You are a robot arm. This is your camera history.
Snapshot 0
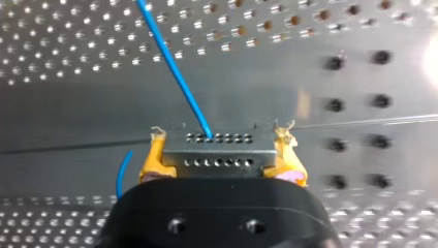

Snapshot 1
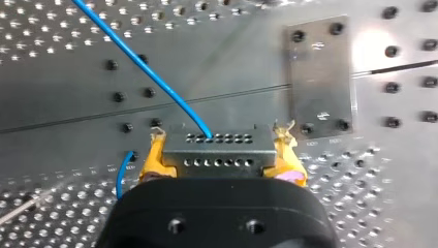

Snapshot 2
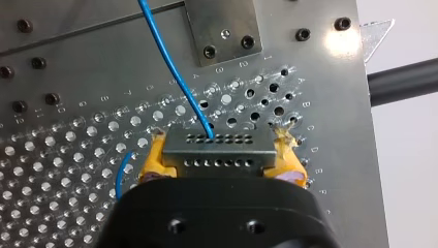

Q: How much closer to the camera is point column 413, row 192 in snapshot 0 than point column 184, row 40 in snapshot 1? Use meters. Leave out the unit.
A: 0.051
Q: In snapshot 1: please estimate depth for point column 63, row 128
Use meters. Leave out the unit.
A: 0.333
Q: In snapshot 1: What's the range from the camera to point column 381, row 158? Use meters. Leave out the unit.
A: 0.295
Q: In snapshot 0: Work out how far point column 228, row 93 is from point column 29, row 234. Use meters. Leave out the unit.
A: 0.284
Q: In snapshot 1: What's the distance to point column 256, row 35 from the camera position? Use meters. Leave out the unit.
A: 0.285
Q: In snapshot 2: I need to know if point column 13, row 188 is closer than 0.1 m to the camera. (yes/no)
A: no
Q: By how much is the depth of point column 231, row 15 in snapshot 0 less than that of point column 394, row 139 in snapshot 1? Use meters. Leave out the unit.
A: 0.039
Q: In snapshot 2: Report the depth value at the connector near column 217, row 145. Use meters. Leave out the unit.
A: 0.129
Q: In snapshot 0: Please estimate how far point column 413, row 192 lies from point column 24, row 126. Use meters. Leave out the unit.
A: 0.369
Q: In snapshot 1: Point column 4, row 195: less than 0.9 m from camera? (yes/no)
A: yes
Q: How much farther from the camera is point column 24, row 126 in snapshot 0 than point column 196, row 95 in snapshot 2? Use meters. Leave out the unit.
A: 0.049
